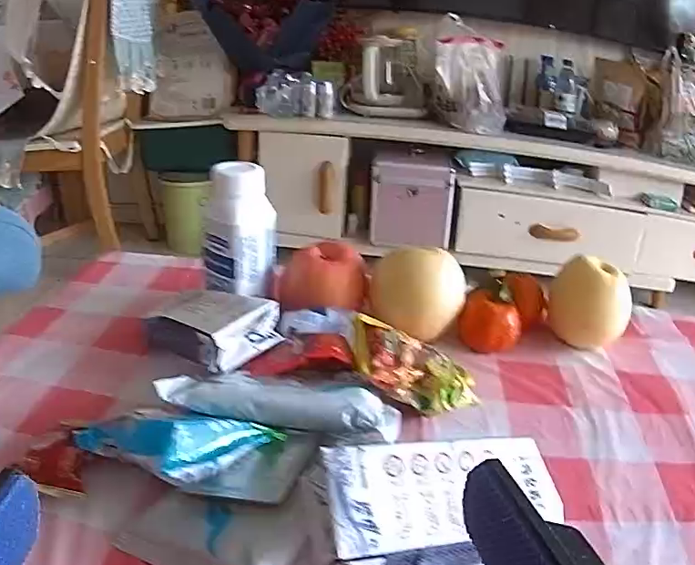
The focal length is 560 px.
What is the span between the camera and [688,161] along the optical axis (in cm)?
138.6

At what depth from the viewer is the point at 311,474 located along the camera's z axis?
26.0 cm

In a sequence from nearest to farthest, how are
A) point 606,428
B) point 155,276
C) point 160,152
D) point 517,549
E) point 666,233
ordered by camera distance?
point 517,549
point 606,428
point 155,276
point 666,233
point 160,152

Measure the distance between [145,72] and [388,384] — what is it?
1.362 metres

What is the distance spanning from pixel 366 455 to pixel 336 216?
1.314 meters

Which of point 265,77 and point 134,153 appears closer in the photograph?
point 265,77

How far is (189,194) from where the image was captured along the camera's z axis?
5.275 feet

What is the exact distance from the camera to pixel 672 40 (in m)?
1.440

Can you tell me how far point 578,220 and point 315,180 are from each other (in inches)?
29.12

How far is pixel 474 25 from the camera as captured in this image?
5.064 feet

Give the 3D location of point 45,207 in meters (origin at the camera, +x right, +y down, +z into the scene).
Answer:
(-1.087, -0.291, 1.815)

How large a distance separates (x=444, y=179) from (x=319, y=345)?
1.147m

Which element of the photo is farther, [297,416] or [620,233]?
[620,233]

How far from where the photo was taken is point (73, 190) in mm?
1872

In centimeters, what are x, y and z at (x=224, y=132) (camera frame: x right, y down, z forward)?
(-34.3, -43.5, 154.0)

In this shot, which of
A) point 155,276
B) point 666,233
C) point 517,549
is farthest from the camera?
point 666,233

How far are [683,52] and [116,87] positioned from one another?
1.639 meters

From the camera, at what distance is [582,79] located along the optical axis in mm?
1543

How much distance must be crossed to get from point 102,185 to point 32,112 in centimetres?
31.2

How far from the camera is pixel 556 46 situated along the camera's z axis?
153.9 cm

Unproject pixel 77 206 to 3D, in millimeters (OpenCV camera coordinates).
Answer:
(-993, -298, 1897)

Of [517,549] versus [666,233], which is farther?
[666,233]

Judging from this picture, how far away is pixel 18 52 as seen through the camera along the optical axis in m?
1.071
